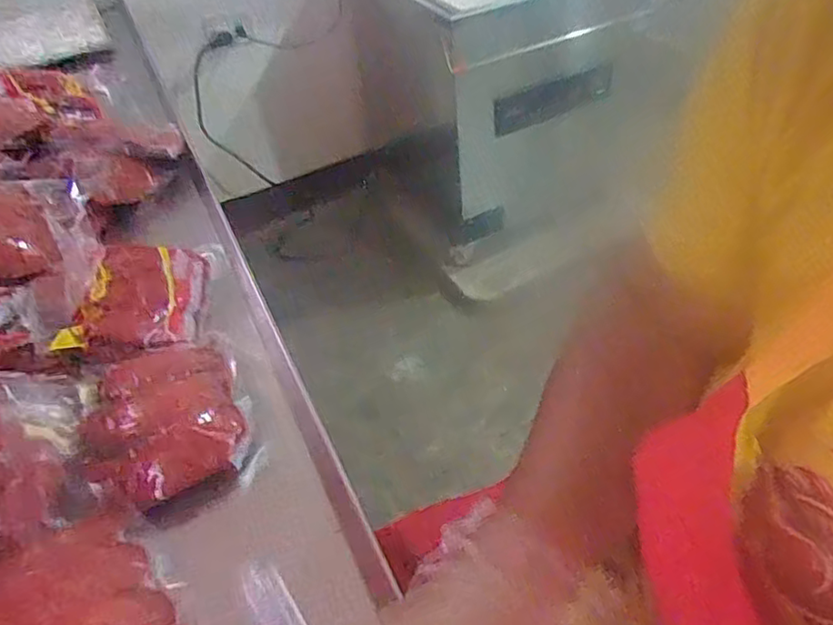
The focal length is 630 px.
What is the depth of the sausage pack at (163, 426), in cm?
43.1
